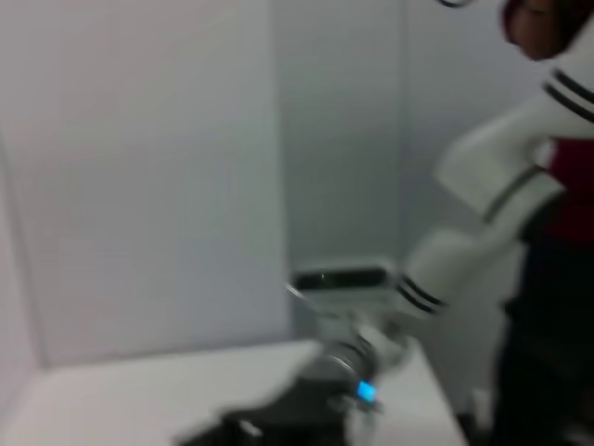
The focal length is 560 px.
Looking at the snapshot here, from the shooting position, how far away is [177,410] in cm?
74.5

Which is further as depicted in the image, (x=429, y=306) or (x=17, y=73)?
(x=17, y=73)

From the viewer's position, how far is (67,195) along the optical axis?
782mm

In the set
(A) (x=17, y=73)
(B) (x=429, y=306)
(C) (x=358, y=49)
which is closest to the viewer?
(B) (x=429, y=306)

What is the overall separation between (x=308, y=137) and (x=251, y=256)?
0.370 meters

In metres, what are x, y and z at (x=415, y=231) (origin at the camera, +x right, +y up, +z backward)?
(0.265, -0.013, -1.203)

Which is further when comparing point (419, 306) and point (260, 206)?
point (260, 206)

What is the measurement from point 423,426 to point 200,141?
0.465 metres

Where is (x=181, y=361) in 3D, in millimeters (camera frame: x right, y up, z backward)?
(-165, -206, -856)

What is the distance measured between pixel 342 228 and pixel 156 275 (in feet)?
1.540

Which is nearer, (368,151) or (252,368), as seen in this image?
(252,368)

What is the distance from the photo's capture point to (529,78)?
113.1 cm

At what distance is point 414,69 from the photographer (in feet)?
3.620

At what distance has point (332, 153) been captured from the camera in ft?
3.708

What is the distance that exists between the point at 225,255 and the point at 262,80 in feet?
0.837

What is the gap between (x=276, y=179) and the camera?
2.645 feet

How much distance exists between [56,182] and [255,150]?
274 mm

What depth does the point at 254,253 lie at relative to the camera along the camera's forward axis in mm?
836

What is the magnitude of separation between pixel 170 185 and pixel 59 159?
14.8cm

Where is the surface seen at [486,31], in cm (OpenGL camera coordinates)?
(37.6, 37.3, -109.6)

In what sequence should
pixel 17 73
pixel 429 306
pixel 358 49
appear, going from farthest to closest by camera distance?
pixel 358 49
pixel 17 73
pixel 429 306

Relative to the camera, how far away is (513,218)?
0.488 metres

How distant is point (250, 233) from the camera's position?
825 mm
